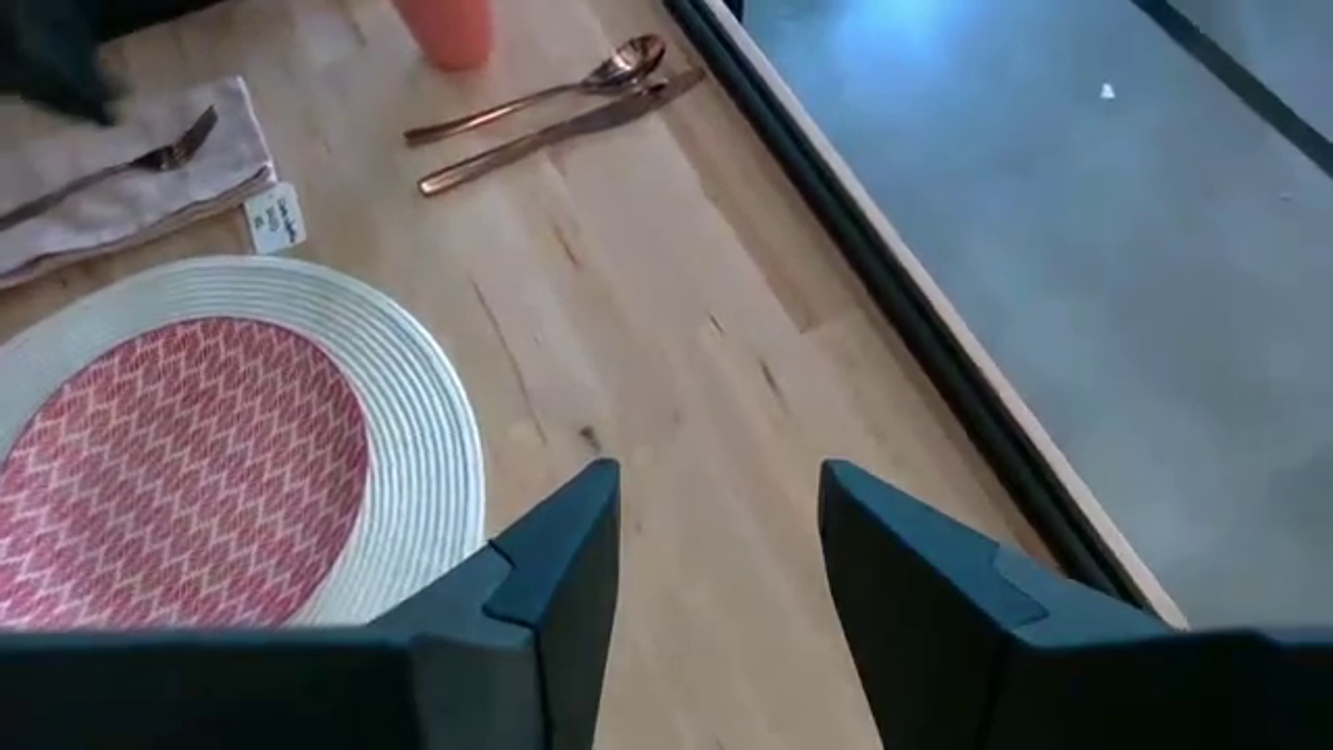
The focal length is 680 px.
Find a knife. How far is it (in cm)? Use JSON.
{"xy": [646, 101], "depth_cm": 50.8}
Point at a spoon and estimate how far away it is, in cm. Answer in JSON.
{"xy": [636, 59], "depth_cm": 52.2}
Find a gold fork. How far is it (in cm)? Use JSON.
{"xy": [169, 157], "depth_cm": 48.8}
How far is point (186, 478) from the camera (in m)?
0.392
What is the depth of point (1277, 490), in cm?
119.5
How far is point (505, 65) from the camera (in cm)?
52.5
